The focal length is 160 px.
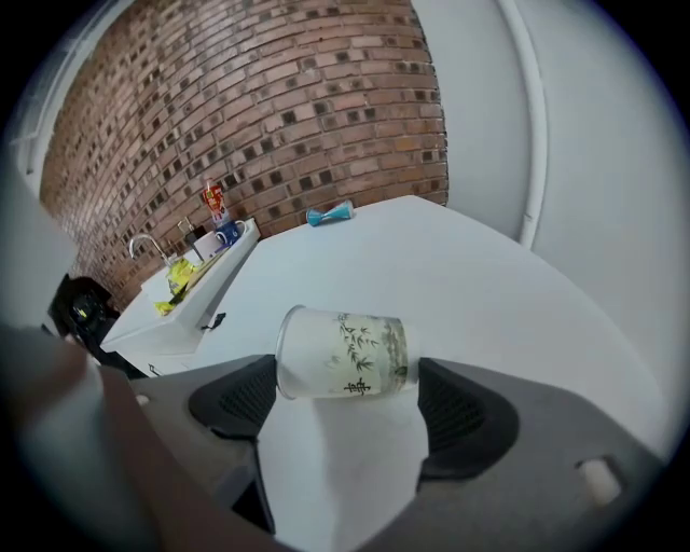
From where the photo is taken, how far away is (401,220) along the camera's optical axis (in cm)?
38.7

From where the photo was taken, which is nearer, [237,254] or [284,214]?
[237,254]

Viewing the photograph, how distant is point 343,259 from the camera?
12.12 inches

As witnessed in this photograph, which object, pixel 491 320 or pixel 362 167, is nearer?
pixel 491 320

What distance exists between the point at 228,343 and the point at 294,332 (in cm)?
21.0

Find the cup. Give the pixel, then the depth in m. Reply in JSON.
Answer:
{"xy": [343, 355], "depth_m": 0.080}

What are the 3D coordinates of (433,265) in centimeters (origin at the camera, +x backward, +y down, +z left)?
(-23.1, -1.5, -13.5)

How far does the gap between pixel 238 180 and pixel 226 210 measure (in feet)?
0.435

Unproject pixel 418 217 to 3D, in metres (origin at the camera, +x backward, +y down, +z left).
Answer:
(-0.384, -0.149, -0.187)

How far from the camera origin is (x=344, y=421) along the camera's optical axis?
107 millimetres

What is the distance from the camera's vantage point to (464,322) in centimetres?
14.9

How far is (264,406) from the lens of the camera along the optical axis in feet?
0.214

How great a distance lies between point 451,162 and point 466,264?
0.600 meters

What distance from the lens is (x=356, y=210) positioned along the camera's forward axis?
53.4 cm

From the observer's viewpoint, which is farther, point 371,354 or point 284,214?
point 284,214

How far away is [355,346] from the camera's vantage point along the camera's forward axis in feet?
0.268

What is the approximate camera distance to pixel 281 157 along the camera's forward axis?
1.597 ft

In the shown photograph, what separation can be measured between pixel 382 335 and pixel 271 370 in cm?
6.3
